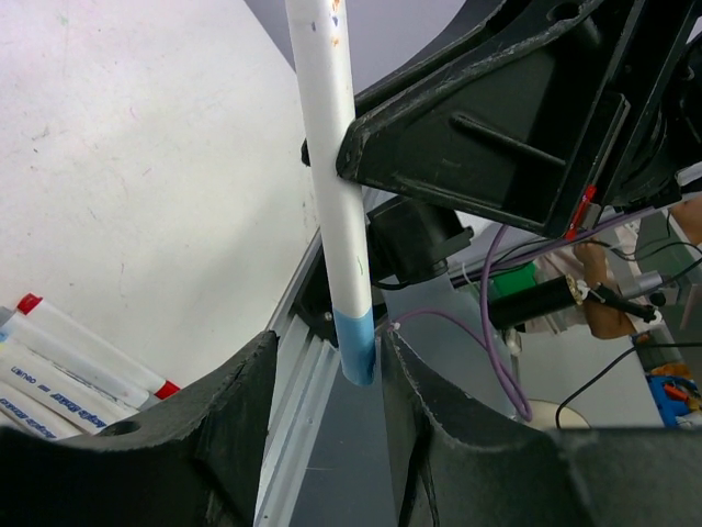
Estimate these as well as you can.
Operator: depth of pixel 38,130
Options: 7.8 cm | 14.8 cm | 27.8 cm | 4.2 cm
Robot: 27.8 cm
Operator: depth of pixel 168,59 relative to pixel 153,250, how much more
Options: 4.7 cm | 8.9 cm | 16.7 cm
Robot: 8.9 cm
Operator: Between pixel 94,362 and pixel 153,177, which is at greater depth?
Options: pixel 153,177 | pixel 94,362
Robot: pixel 153,177
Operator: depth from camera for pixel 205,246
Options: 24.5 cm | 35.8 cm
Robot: 35.8 cm
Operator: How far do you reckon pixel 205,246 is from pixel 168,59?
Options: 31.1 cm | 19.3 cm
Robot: 19.3 cm
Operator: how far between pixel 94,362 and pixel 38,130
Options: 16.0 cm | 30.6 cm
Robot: 16.0 cm
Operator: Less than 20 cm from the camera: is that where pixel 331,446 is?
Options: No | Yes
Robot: No
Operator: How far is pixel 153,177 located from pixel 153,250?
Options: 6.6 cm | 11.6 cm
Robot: 6.6 cm
